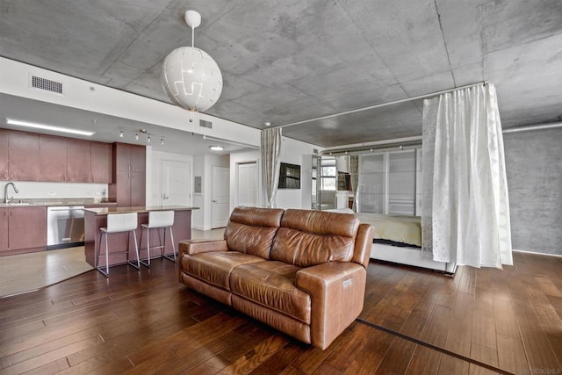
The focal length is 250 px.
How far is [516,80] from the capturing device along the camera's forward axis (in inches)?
127

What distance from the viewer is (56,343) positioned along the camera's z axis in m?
1.89

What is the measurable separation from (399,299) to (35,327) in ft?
11.4

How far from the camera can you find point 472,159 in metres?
3.16

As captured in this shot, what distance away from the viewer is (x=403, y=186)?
571 cm

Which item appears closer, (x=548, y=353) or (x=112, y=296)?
(x=548, y=353)

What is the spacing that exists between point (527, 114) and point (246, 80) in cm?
512

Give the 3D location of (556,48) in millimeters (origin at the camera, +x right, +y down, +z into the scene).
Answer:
(2793, -1407, 2510)

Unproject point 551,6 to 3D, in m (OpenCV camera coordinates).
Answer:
(2.11, -1.42, 1.94)

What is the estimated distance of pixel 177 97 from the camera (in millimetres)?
1830

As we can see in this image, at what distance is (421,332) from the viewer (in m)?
2.12

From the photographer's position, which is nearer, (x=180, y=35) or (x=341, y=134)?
(x=180, y=35)

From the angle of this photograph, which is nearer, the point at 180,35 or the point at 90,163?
the point at 180,35

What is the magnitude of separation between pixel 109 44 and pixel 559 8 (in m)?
4.00

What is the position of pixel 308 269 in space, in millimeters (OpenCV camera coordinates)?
(224, 661, 2004)

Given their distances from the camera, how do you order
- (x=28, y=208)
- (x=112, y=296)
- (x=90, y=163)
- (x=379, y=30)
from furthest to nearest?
(x=90, y=163)
(x=28, y=208)
(x=112, y=296)
(x=379, y=30)

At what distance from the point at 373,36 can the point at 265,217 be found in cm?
228

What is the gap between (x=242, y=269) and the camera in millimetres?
2377

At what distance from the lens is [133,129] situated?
4.48 meters

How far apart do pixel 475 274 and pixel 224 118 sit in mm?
5101

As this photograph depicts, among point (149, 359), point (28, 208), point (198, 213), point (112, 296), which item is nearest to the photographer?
point (149, 359)

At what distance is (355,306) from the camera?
216cm

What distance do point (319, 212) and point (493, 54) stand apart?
2.49m
